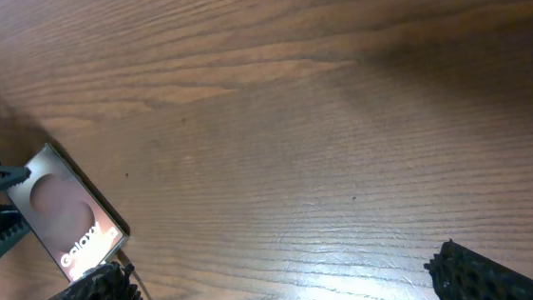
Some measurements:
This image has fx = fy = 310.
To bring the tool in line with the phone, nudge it left.
